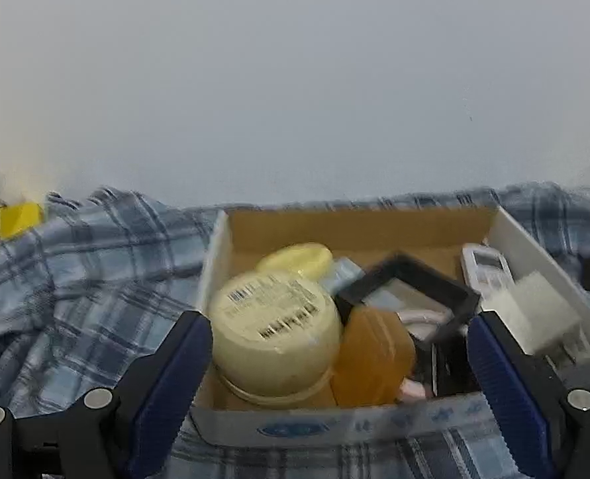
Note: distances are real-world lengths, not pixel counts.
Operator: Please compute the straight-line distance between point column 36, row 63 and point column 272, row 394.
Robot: Roughly 364 mm.
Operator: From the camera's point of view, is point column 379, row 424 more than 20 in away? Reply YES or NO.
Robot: NO.
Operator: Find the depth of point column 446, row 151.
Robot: Roughly 413 mm.
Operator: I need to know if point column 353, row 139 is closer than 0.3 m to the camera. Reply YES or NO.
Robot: NO.
